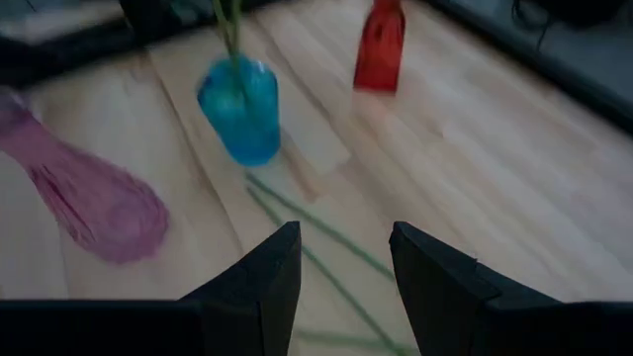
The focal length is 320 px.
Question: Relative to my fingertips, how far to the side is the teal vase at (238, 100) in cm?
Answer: Left 7.7 cm

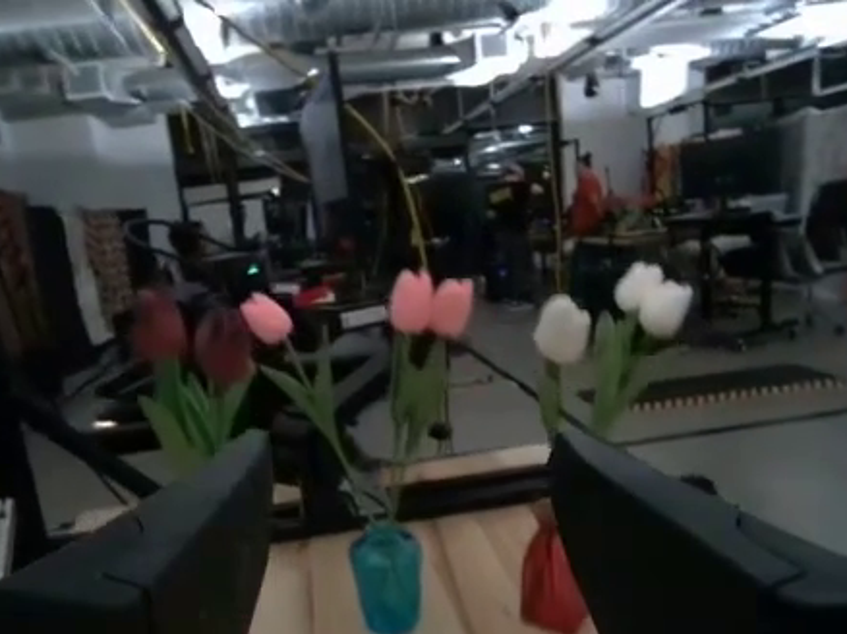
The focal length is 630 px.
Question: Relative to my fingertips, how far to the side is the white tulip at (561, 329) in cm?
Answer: Right 12.6 cm

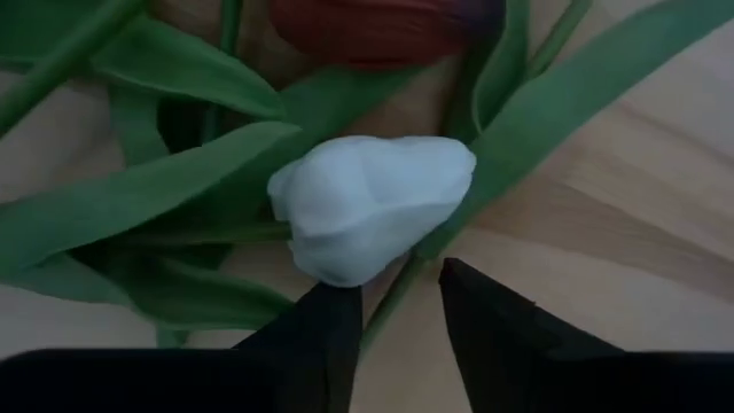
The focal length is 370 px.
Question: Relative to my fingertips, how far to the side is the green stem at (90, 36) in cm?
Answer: Left 7.0 cm

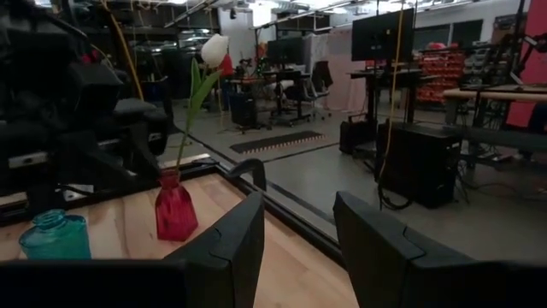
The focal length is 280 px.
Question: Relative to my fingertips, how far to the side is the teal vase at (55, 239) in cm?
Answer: Left 28.9 cm

